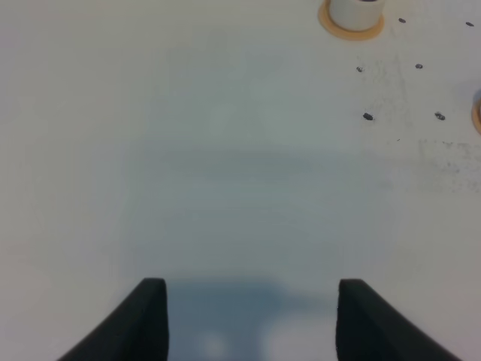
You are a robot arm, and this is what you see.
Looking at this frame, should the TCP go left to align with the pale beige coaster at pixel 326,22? No.
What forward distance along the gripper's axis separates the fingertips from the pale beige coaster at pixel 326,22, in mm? That'd be 405 millimeters.
